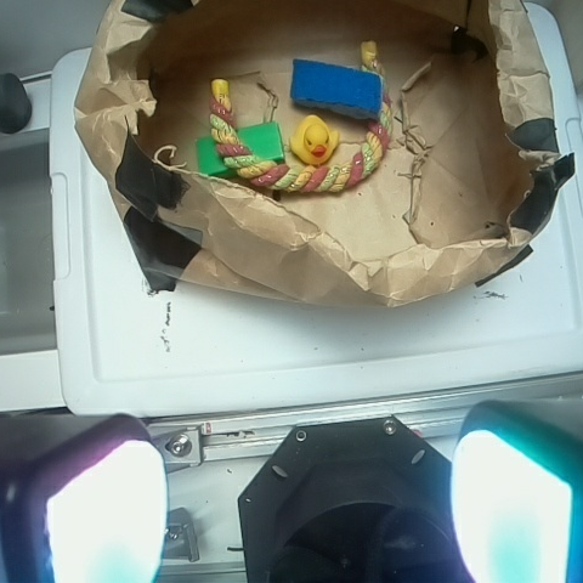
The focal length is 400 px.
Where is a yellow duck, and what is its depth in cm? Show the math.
Pixel: (311, 142)
Endpoints: (300, 159), (326, 126)
Size in the image = √((326 - 300)² + (159 - 126)²) = 42 px
Physical size ≈ 2.9 cm
Depth = focal length · physical size / size in the image = 400 · 2.9 / 42 = 27.6 cm
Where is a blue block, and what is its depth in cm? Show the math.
Pixel: (349, 91)
Endpoints: (293, 80), (380, 99)
Size in the image = √((380 - 293)² + (99 - 80)²) = 89 px
Physical size ≈ 6.5 cm
Depth = focal length · physical size / size in the image = 400 · 6.5 / 89 = 29.2 cm
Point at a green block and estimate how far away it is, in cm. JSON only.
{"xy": [262, 139], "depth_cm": 28.4}
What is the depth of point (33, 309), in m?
0.309
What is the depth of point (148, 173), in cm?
19.3
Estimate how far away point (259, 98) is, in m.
0.306
